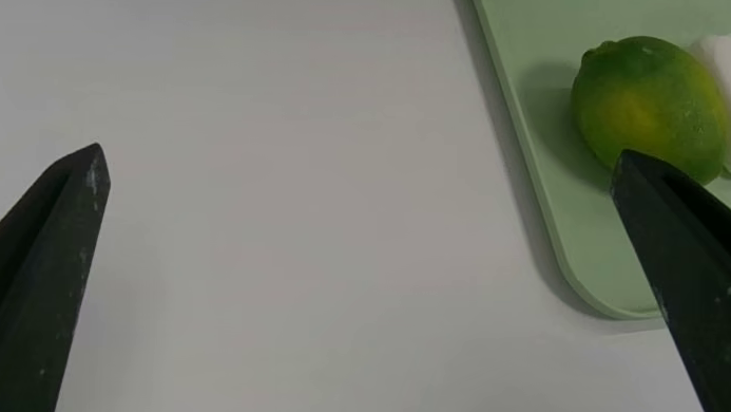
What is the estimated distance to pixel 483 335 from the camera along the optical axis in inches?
12.37

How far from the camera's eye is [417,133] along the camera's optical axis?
0.354 m

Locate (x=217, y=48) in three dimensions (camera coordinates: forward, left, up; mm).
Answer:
(347, 77, 82)

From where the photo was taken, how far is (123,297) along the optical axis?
0.281 meters

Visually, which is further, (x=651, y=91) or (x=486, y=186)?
(x=486, y=186)

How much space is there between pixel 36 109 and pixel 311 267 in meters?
0.150

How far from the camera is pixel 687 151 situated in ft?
1.057

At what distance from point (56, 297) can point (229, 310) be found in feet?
0.648

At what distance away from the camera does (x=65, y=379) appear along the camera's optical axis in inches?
10.28

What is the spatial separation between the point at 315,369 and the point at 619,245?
16.7cm

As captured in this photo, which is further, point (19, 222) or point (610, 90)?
point (610, 90)

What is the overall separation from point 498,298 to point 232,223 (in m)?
0.128

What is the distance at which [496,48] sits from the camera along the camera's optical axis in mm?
374

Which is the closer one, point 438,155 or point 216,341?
point 216,341

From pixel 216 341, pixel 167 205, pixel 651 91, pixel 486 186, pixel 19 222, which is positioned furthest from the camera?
pixel 486 186

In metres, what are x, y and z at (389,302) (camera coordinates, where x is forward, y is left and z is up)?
(0.310, -0.010, -0.043)

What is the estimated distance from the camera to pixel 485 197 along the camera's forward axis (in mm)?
347

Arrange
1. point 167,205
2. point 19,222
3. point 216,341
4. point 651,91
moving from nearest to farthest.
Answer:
1. point 19,222
2. point 216,341
3. point 167,205
4. point 651,91

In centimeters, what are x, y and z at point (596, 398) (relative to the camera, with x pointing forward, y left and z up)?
(31.5, -10.2, -8.6)

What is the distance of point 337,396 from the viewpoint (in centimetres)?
28.5

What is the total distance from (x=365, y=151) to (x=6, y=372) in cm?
27.2

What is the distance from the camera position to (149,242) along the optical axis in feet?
0.964

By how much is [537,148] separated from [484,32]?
74 millimetres
